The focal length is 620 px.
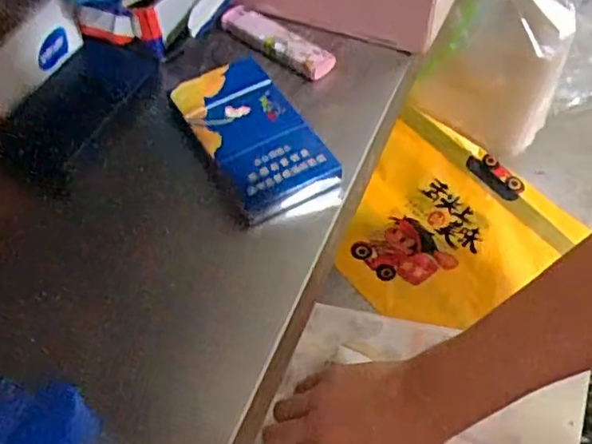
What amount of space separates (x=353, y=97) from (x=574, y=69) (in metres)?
0.49

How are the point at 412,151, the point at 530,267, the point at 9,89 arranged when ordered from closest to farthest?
the point at 9,89 < the point at 530,267 < the point at 412,151

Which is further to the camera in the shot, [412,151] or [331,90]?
[412,151]

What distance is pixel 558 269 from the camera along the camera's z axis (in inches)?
15.03

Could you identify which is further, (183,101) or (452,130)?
(452,130)

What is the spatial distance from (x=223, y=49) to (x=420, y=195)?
0.35 meters

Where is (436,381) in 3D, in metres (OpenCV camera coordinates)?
(0.092, 0.105, 0.409)

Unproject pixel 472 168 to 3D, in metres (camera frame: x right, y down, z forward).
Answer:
(0.191, -0.058, 0.669)

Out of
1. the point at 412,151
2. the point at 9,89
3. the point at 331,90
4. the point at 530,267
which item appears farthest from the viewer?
the point at 412,151

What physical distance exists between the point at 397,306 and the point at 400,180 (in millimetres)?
147

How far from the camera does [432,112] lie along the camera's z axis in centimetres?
67.0

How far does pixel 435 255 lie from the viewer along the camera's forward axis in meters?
0.64

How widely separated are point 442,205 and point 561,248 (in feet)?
0.41

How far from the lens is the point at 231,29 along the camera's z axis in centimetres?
38.7

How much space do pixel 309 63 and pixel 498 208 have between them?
36.2cm

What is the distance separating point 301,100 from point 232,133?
0.186 ft

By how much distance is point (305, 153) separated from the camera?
319mm

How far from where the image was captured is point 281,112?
337 millimetres

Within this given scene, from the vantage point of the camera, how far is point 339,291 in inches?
23.81

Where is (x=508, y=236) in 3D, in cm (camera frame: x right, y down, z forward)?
(21.8, 1.5, 63.6)

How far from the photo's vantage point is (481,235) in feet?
2.10

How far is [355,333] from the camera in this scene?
0.55 meters

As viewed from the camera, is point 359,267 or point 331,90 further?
point 359,267
